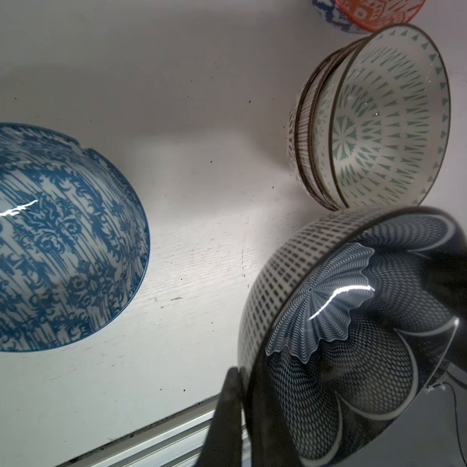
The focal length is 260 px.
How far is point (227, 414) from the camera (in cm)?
7.1
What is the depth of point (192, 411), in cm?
27.5
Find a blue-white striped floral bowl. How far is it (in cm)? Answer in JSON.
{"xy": [11, 238], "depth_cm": 17.2}
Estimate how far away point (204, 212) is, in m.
0.23
